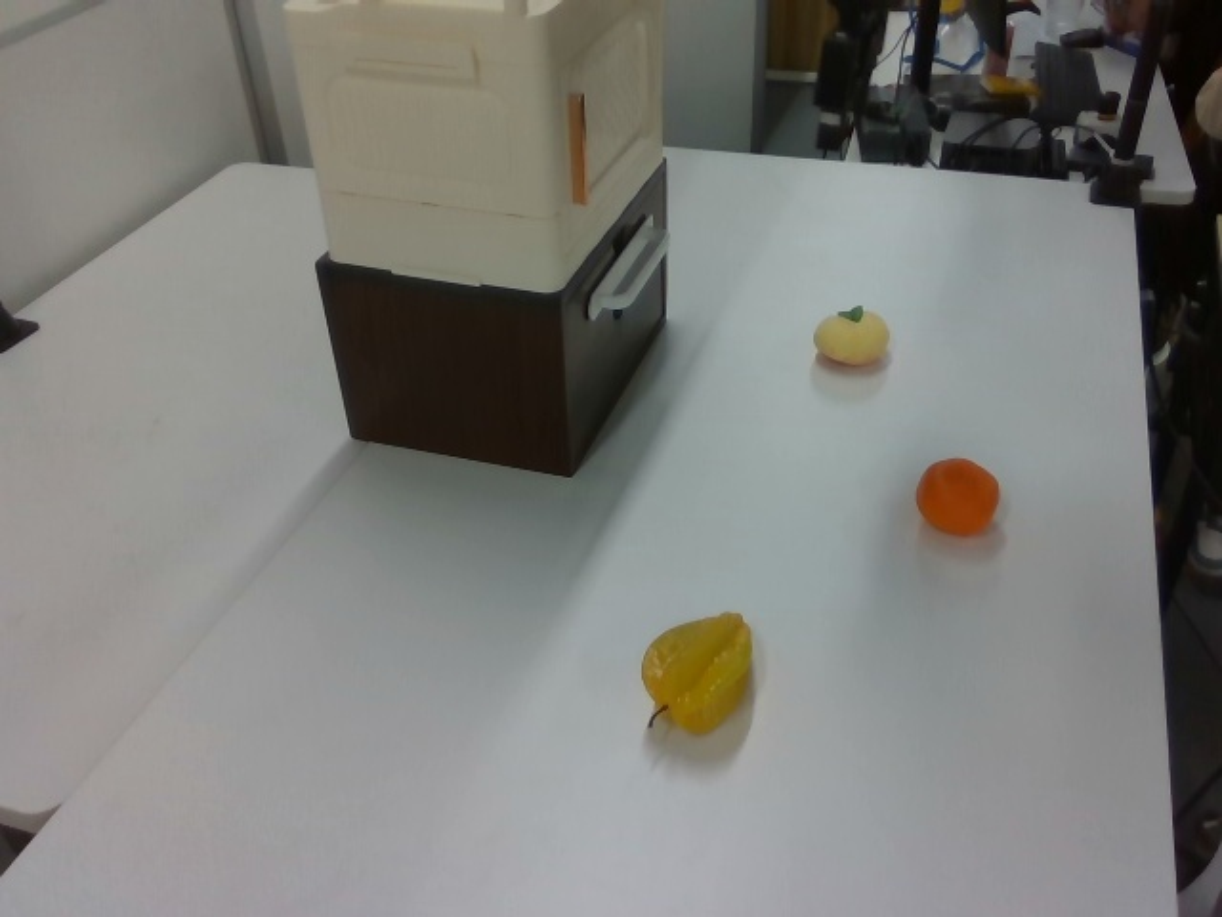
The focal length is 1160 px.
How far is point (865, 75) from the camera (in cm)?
105.8
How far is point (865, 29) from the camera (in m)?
0.98
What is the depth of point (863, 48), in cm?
97.6
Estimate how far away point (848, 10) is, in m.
0.95
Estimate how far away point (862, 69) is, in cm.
97.6
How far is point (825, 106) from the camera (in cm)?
96.8
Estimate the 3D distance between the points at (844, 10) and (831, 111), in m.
0.08
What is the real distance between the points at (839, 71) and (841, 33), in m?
0.03
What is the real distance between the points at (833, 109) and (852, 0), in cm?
8.5
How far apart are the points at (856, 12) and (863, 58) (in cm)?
4.0
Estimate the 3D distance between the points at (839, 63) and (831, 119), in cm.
5.6
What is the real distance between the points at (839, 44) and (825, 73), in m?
0.03
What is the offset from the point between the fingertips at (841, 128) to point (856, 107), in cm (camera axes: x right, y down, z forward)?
2.0, -2.8, 2.8
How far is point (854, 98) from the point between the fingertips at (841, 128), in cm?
4.6
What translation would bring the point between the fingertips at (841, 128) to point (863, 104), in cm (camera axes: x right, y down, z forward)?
2.6, -3.0, 2.4
